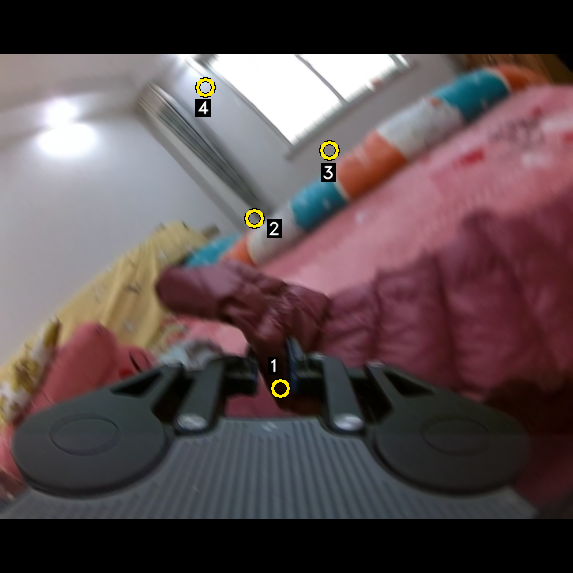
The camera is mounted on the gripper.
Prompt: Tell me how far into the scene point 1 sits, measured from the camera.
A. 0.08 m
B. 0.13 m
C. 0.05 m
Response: B

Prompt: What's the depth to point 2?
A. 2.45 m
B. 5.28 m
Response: A

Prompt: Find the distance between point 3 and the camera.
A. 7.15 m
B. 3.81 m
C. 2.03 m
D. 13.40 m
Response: C

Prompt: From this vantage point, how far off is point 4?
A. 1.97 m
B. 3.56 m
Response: A

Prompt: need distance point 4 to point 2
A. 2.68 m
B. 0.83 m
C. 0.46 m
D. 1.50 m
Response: D

